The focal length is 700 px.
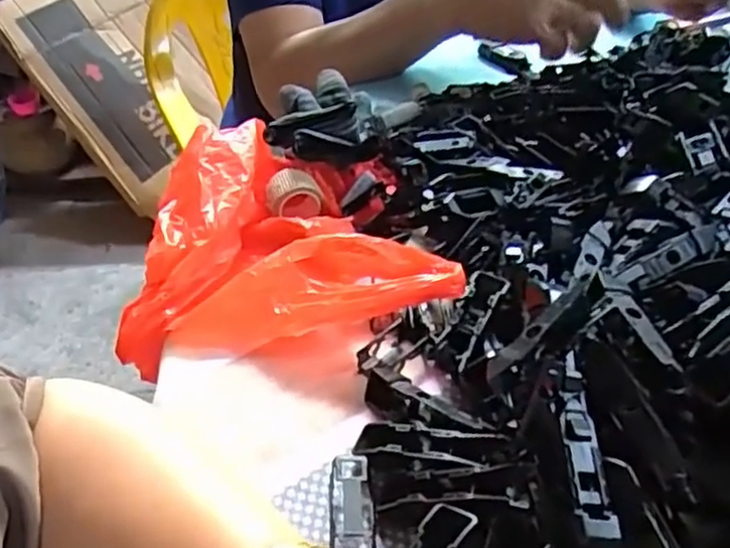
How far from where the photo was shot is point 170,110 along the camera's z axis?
1326 mm

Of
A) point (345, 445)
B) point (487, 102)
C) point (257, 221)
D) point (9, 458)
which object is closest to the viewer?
point (9, 458)

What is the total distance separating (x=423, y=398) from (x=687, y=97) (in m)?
0.304

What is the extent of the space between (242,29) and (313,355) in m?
0.564

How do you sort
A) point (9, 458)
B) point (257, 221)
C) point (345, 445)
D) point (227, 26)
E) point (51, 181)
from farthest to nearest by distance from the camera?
point (51, 181) → point (227, 26) → point (257, 221) → point (345, 445) → point (9, 458)

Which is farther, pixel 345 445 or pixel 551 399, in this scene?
pixel 345 445

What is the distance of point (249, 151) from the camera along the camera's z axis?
0.469 metres

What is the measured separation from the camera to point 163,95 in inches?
51.34

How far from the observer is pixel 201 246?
417 millimetres

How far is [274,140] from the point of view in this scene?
1.630 feet

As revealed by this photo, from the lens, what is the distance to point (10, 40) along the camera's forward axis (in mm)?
1998

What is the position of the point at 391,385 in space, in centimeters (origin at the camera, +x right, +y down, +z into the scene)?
(1.1, 5.2, 33.8)

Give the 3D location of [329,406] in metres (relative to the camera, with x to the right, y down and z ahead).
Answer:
(-0.018, 0.065, 0.348)

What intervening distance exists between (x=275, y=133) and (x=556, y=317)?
27.0 cm

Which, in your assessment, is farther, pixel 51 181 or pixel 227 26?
pixel 51 181

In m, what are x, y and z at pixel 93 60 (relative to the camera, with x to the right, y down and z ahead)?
(-0.820, -0.644, 2.006)

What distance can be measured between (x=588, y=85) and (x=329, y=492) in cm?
39.9

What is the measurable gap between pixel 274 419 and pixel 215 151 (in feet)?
0.662

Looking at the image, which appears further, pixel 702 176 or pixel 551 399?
pixel 702 176

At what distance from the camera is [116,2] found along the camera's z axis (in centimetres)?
215.9

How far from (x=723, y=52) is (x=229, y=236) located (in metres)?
0.405

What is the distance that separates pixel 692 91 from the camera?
0.495 metres

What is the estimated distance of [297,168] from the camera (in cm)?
47.2
